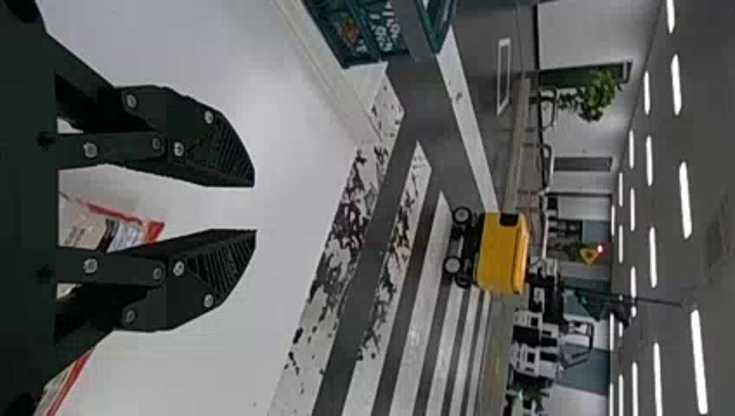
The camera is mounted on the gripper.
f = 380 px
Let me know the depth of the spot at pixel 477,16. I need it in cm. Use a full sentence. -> The camera sees the spot at pixel 477,16 at a depth of 437.9 cm.
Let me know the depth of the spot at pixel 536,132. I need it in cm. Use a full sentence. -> The camera sees the spot at pixel 536,132 at a depth of 847.7 cm.
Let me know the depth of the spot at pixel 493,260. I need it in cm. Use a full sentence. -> The camera sees the spot at pixel 493,260 at a depth of 353.5 cm.
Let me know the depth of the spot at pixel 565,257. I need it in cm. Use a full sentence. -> The camera sees the spot at pixel 565,257 at a depth of 1341.7 cm.
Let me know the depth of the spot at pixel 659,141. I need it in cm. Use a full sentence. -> The camera sees the spot at pixel 659,141 at a depth of 764.0 cm.
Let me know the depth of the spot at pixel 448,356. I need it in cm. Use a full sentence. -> The camera sees the spot at pixel 448,356 at a depth of 397.2 cm.
